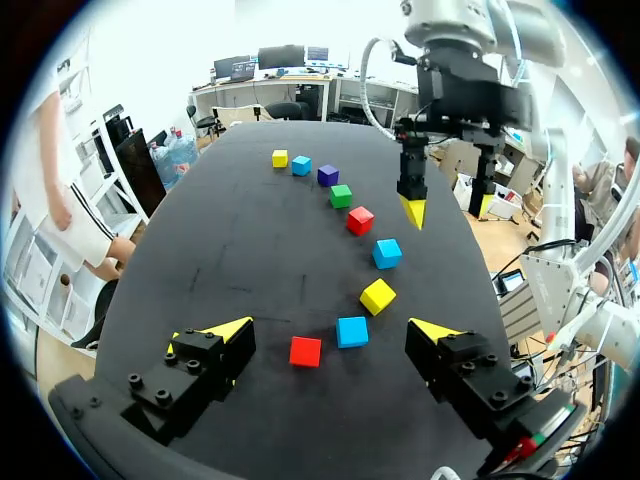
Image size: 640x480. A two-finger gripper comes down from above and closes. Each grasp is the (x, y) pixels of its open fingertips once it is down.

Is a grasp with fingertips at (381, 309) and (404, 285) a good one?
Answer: No

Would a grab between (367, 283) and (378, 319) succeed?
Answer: Yes

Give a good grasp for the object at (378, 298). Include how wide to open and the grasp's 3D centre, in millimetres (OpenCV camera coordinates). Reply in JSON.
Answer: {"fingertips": [[357, 282], [390, 322]], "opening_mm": 72, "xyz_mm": [57, 75, 263]}

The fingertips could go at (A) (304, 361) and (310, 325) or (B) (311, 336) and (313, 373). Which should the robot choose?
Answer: B

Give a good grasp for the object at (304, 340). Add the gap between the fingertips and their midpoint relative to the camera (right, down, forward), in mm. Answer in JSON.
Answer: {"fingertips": [[283, 351], [328, 356]], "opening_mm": 52, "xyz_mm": [-27, 125, 216]}

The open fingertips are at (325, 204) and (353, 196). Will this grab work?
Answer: Yes

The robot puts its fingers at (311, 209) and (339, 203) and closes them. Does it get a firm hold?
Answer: No

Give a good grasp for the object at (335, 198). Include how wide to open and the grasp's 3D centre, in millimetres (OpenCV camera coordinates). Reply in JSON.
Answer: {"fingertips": [[325, 202], [352, 198]], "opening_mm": 54, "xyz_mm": [18, -81, 381]}

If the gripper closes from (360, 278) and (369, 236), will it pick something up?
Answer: No

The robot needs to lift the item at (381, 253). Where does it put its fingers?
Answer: [[370, 243], [394, 274]]

